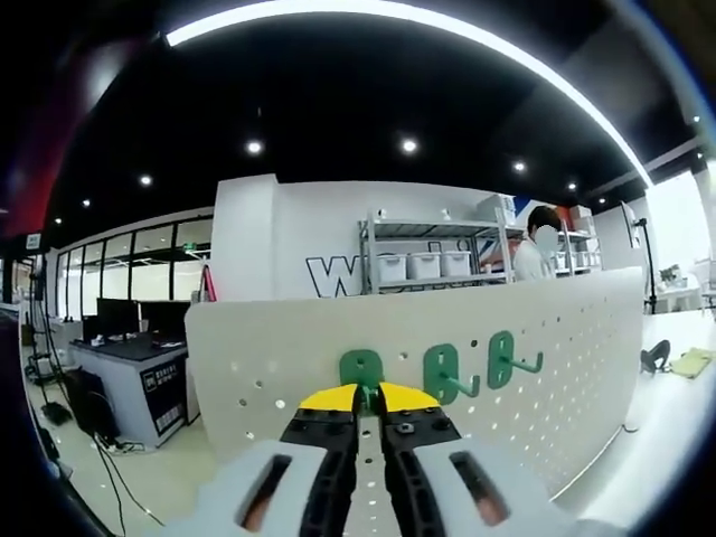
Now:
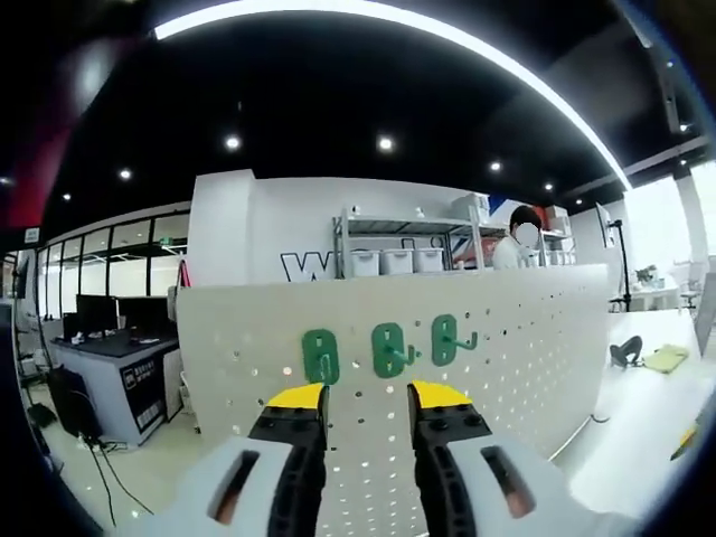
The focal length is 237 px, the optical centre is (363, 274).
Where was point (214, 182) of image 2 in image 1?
[237, 187]
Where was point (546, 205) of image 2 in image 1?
[570, 205]
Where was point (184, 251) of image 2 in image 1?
[207, 255]
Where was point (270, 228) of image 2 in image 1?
[295, 233]
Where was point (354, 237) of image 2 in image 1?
[380, 241]
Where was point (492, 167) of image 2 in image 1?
[516, 167]
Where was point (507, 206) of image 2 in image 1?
[530, 207]
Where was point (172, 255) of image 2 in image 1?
[196, 260]
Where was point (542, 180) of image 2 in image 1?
[565, 179]
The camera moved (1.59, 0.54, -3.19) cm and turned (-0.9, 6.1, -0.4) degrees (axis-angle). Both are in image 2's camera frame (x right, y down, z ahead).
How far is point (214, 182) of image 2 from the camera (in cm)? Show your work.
Same point in image 1: (237, 187)
Lens distortion: too large to triangulate
Estimated depth ≈ 212.7 cm
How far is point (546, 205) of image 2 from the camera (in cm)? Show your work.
Same point in image 1: (570, 205)
Lens distortion: too large to triangulate
Estimated depth ≈ 406.4 cm
